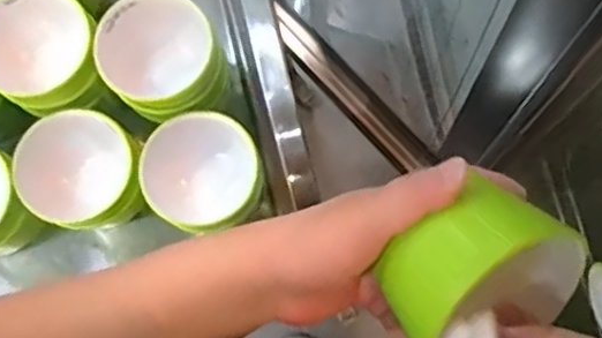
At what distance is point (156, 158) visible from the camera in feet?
2.271

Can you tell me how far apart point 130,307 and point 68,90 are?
35.5cm

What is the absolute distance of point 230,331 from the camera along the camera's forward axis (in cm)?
42.3

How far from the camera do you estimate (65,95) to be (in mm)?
701

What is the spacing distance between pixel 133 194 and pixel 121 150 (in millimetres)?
55

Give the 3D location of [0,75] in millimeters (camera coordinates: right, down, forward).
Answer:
(-298, -93, 741)

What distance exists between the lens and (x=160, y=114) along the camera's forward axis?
68.1 centimetres

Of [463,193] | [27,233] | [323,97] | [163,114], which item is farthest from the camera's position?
[323,97]

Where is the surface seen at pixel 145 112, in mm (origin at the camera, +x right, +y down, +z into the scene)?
(-143, -53, 678)

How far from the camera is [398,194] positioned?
37.9cm

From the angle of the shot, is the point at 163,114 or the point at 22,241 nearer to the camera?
the point at 163,114

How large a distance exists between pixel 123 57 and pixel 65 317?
1.253ft

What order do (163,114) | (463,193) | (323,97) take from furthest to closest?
1. (323,97)
2. (163,114)
3. (463,193)

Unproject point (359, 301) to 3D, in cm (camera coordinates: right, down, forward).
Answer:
(3.7, 8.5, 45.3)

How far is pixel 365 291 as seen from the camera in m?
0.449

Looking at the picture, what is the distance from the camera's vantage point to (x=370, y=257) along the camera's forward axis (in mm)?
389

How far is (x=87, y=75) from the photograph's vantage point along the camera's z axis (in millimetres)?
702

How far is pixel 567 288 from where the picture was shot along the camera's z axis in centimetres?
40.8

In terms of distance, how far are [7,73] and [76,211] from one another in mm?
156

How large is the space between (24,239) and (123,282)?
0.423 metres

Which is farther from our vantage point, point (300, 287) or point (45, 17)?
point (45, 17)

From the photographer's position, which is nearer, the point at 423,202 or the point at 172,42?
the point at 423,202

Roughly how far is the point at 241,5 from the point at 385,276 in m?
0.525
